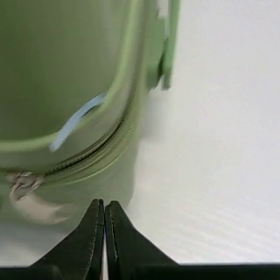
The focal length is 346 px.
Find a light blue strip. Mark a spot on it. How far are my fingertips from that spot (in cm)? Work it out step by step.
Where the fingertips would meet: pixel (104, 208), depth ≈ 14.9 cm
Light blue strip: pixel (77, 119), depth ≈ 13.1 cm
Forward = object depth - fingertip depth = 13.1 - 14.9 = -1.8 cm
Right of the fingertips ≈ -1.0 cm
Down from the fingertips ≈ -3.6 cm
Straight-line distance = √(forward² + right² + down²) = √((-1.8)² + (-1.0)² + (-3.6)²) = 4.1 cm
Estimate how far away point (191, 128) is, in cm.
28.5
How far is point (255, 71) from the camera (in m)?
0.307
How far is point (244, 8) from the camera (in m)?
0.344
